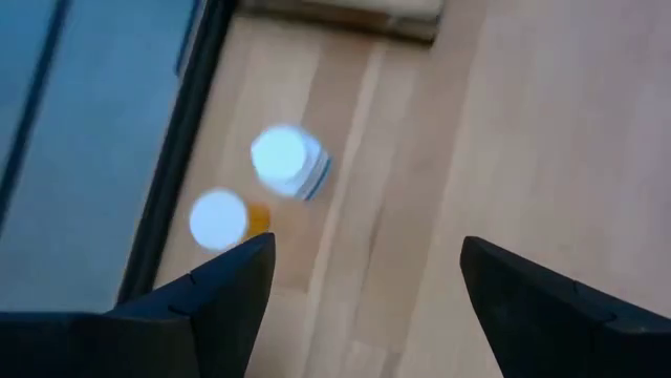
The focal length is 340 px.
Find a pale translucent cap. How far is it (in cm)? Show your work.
Location: (217, 219)
Edges: (190, 219), (246, 219)
Span in the image = 246 - 190 = 56 px
True span ≈ 4.3 cm
Distance = focal length * true span / span in the image = 340 * 4.3 / 56 = 26.1 cm
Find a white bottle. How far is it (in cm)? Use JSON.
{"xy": [289, 156], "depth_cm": 23.2}
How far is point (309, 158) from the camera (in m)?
0.243
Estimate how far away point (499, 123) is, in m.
0.298
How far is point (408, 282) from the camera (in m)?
0.294
